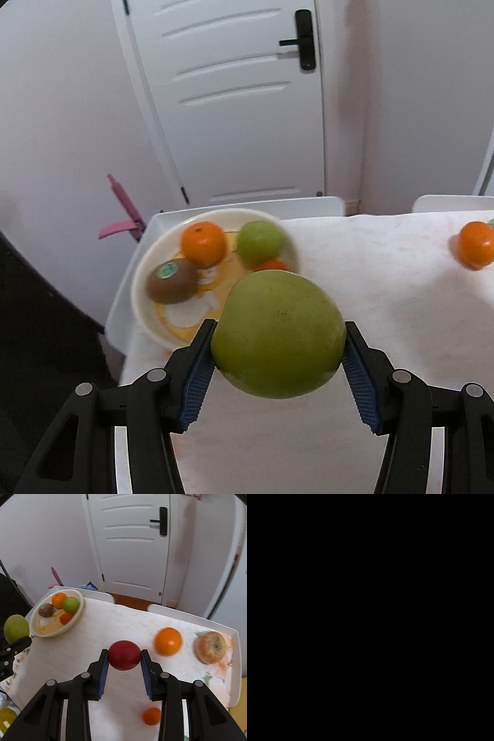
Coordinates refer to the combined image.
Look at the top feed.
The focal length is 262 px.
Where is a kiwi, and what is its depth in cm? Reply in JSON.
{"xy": [172, 282], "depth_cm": 25.7}
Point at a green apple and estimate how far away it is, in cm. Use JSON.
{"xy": [261, 243], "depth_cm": 27.6}
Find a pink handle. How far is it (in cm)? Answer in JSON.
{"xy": [128, 205], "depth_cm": 44.0}
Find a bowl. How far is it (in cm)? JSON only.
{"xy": [142, 270], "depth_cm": 28.1}
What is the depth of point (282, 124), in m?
1.048
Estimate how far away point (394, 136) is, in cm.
74.2
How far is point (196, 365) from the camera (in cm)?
8.1
